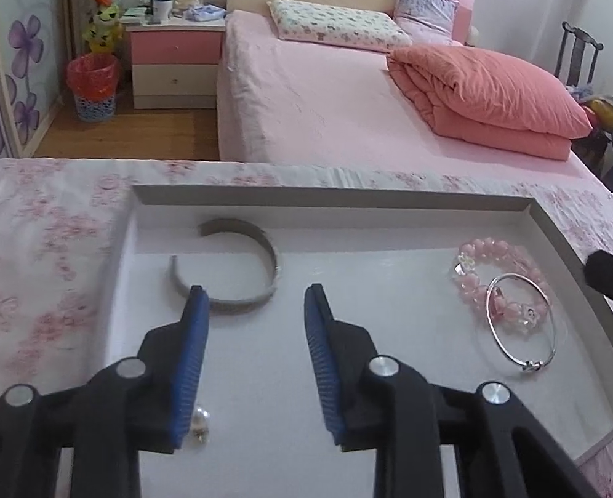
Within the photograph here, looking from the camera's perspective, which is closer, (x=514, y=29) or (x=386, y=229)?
(x=386, y=229)

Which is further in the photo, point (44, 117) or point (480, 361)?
point (44, 117)

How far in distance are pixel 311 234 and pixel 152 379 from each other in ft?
0.60

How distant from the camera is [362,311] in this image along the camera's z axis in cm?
22.1

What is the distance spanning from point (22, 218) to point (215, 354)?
0.17 metres

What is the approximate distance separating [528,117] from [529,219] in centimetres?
99.8

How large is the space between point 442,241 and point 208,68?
5.498ft

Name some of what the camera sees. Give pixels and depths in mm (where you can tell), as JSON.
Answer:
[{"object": "pearl earring", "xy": [201, 418]}, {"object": "cuff", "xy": [234, 261], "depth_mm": 225}]

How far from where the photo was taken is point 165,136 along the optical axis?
5.128ft

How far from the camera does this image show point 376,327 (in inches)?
8.45

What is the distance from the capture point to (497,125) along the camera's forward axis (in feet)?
3.45

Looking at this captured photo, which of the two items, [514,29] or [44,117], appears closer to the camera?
[44,117]

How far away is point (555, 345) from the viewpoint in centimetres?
22.7

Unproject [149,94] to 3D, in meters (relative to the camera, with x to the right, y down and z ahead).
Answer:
(-0.766, -0.755, 1.633)

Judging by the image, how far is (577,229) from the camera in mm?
343

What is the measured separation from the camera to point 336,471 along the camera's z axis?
155 mm

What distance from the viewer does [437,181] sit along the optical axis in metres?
0.34

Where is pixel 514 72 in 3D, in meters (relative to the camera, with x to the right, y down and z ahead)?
(0.741, -0.570, 1.060)
